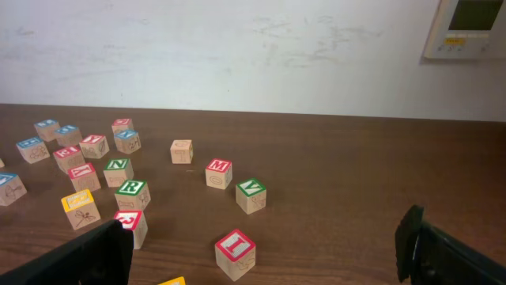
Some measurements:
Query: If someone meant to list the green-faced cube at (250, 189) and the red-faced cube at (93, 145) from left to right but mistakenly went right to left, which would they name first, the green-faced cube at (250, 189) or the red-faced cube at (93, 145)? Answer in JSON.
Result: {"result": "the green-faced cube"}
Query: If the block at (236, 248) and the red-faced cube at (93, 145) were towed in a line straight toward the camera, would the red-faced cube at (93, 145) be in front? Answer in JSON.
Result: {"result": "no"}
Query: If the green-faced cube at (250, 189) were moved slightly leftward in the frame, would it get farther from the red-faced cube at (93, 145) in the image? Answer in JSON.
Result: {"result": "no"}
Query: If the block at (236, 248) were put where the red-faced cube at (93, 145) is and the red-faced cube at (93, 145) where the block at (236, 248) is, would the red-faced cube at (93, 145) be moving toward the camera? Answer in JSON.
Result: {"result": "yes"}
